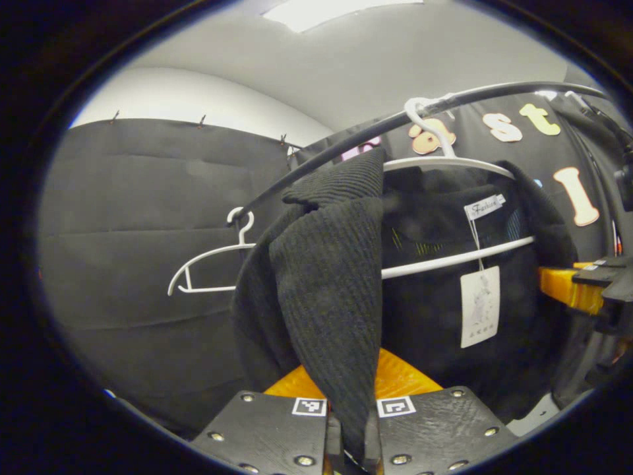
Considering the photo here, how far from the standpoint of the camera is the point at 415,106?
7.53 inches

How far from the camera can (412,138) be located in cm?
104.6

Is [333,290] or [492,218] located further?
[492,218]

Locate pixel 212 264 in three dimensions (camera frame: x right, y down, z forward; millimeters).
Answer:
(-498, 139, 911)

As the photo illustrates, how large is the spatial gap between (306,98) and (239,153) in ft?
5.71

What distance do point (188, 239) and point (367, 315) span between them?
1.00 metres

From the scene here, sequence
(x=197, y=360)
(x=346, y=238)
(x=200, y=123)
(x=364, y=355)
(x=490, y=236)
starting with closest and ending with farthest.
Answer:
(x=364, y=355), (x=346, y=238), (x=490, y=236), (x=197, y=360), (x=200, y=123)

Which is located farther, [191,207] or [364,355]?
[191,207]

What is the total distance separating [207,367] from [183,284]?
436 mm

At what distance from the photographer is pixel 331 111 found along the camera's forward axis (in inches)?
98.44

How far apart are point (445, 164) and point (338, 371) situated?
239mm

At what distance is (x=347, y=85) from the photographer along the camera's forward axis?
1.95 m

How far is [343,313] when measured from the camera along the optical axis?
0.255 ft

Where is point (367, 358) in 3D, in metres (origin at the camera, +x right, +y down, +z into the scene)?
(0.018, 0.054, 0.068)

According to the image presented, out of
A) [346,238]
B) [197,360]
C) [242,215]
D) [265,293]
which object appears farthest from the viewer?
[197,360]

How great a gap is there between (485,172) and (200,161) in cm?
130.7

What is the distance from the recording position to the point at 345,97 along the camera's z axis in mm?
2193

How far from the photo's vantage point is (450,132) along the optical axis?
35.06 inches

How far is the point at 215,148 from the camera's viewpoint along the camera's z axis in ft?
3.75

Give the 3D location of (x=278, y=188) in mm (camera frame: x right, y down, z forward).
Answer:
(-77, -109, 401)

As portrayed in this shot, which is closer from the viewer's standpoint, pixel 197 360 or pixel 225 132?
pixel 197 360

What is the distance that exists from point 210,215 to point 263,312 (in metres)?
1.01

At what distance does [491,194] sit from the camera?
17.7cm
